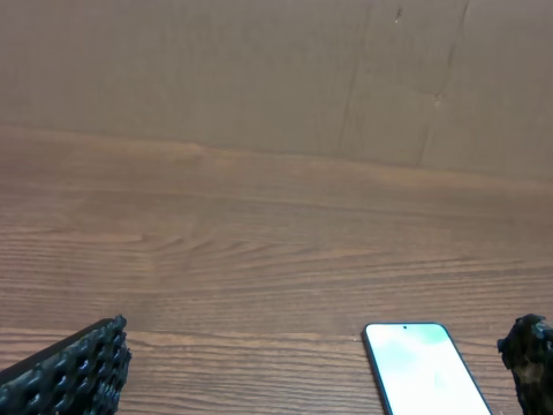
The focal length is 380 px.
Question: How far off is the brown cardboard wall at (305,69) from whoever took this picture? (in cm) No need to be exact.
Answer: Looks like 56 cm.

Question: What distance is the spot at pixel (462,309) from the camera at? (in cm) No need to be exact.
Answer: Estimated at 35 cm.

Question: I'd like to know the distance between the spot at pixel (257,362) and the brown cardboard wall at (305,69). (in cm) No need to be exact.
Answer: The distance is about 43 cm.

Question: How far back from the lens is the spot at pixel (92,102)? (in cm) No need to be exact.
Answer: Approximately 58 cm.

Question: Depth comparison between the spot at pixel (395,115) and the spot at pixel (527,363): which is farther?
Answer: Farther: the spot at pixel (395,115)

